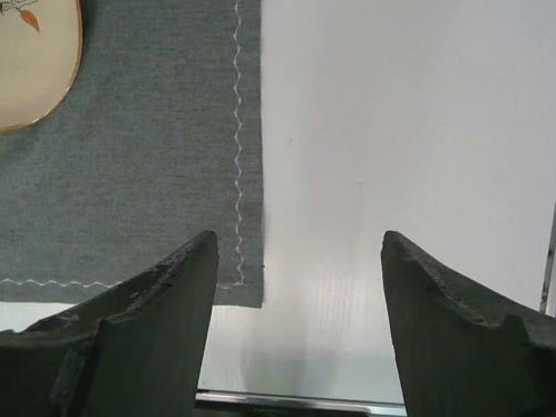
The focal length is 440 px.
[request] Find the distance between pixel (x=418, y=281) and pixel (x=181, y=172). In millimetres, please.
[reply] In the real scene, pixel (x=418, y=281) and pixel (x=181, y=172) are separated by 329 mm, point to point.
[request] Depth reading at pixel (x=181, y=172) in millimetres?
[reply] Pixel (x=181, y=172) appears at a camera distance of 404 mm.
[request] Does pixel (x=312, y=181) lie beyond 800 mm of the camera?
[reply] No.
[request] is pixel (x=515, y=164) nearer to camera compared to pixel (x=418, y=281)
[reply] No.
